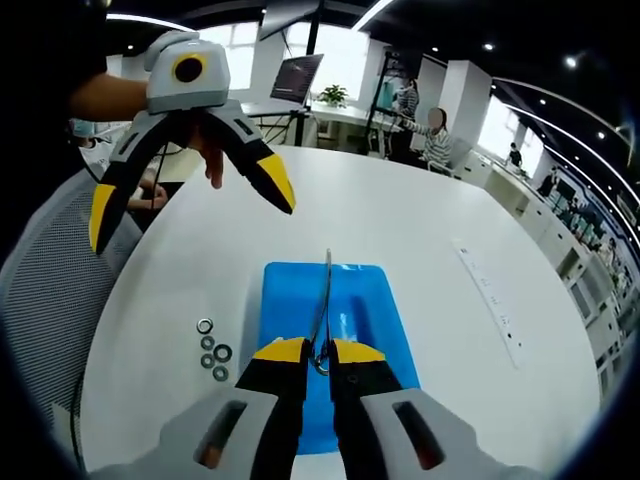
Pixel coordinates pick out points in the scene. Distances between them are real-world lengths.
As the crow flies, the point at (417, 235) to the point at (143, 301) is 45.2 centimetres.
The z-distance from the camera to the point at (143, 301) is 18.2 centimetres.
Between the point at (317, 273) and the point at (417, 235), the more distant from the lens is the point at (417, 235).
